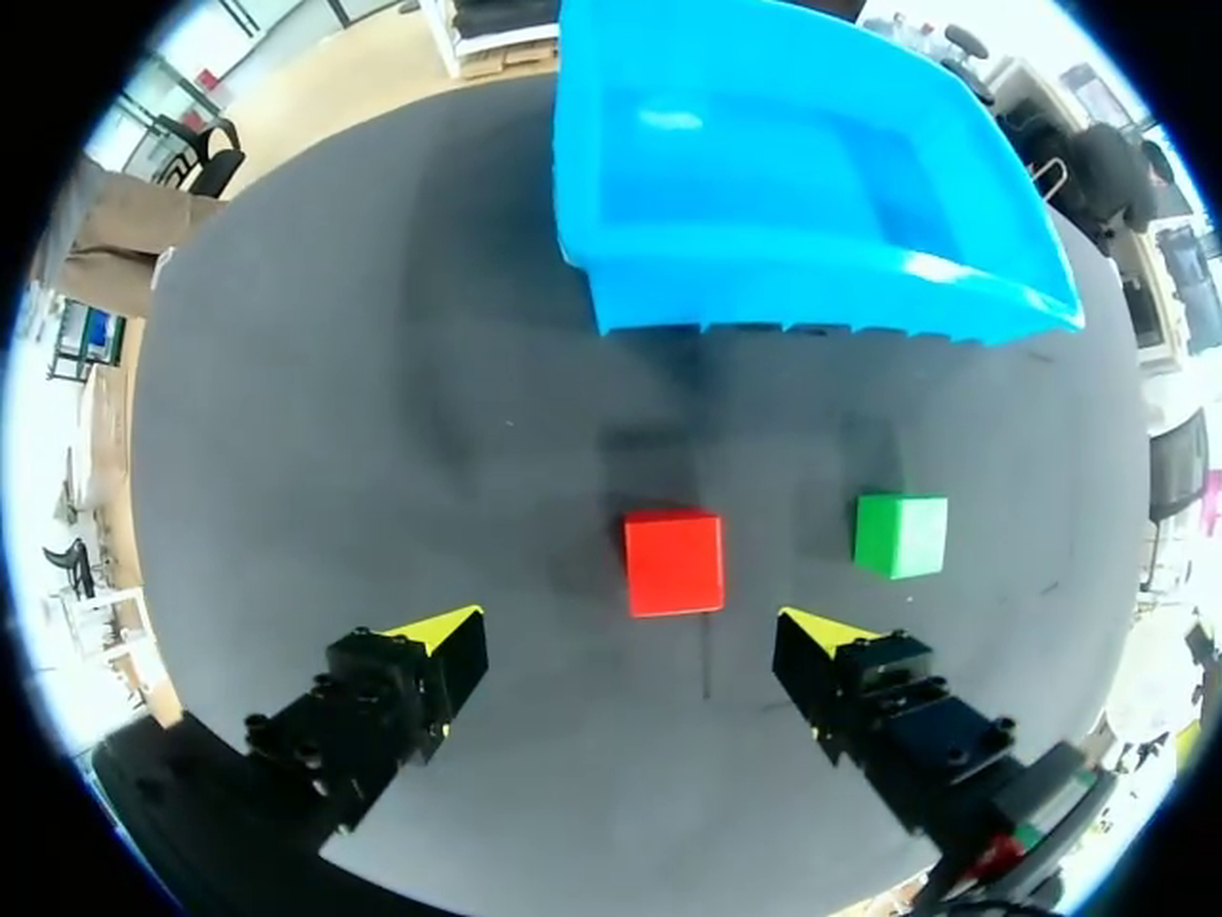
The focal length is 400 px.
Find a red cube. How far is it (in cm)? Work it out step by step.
Position in the image: (673, 545)
Edge pixels: (672, 511), (676, 614)
Size in the image = √((676 − 672)² + (614 − 511)²) = 103 px
Real size ≈ 3.2 cm
Distance = focal length × real size / size in the image = 400 × 3.2 / 103 = 12.4 cm
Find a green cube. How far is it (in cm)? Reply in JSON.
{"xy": [902, 526], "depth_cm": 11.8}
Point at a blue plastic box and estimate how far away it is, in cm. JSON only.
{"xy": [766, 163], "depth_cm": 14.2}
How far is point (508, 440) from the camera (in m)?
0.14
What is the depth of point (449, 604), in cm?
14.2
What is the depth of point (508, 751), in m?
0.14
